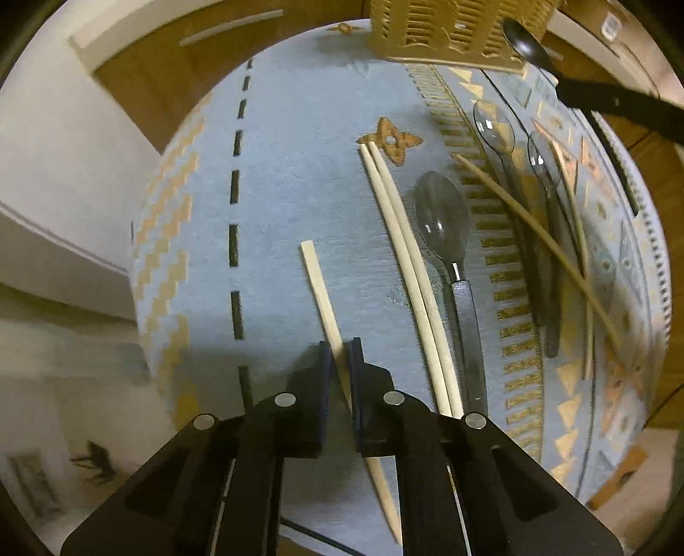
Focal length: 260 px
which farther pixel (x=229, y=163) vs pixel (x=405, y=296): pixel (x=229, y=163)
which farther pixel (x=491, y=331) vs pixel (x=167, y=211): pixel (x=167, y=211)
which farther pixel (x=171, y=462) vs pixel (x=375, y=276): pixel (x=375, y=276)
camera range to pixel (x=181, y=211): 15 centimeters
